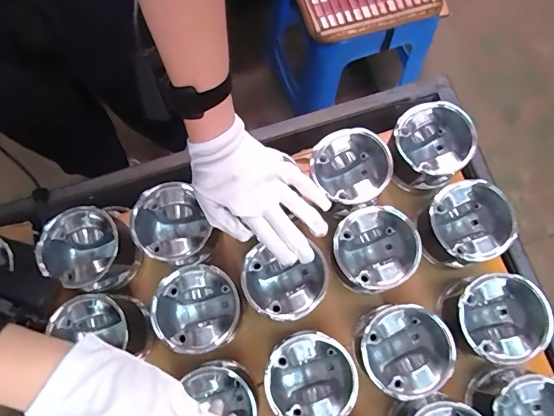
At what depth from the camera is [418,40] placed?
34.94 inches

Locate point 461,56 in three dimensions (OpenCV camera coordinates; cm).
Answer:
(62.8, -51.5, 143.3)

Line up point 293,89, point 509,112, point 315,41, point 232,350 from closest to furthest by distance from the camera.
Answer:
point 232,350 → point 315,41 → point 293,89 → point 509,112

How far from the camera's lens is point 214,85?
15.77 inches

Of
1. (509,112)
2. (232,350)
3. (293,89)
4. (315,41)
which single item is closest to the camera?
(232,350)

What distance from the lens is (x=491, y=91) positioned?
1.350m

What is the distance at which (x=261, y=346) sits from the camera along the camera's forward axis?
0.523m

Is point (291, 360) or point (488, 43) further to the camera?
point (488, 43)

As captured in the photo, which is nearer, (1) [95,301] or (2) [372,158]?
(1) [95,301]

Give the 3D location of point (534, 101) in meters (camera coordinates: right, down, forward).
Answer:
(0.777, -0.320, 1.268)

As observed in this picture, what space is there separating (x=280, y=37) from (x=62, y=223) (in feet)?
2.622

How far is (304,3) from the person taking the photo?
87.2cm

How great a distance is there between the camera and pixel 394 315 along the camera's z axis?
17.73 inches

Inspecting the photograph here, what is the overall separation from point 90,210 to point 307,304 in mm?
271

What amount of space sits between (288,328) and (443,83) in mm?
397

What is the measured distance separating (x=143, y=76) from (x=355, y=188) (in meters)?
0.262

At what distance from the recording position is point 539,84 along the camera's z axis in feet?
4.131

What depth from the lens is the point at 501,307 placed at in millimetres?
485

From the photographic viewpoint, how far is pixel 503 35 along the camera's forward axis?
134.5 centimetres

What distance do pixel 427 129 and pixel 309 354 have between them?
0.306 metres

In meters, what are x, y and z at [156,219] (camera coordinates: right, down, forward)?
(-0.149, 0.014, 0.520)

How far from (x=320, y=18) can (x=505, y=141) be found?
0.787m

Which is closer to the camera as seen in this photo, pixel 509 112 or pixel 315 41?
pixel 315 41
